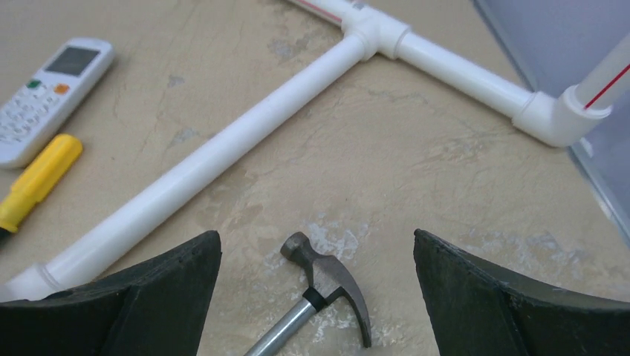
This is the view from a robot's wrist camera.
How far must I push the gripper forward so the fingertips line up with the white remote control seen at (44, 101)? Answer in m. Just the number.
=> 0.150
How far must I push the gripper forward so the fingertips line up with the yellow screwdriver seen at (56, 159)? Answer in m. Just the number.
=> 0.099
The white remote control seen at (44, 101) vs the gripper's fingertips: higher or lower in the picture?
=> higher
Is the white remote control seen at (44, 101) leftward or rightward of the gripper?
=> left
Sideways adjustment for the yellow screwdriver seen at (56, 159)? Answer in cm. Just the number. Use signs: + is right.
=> -20.2
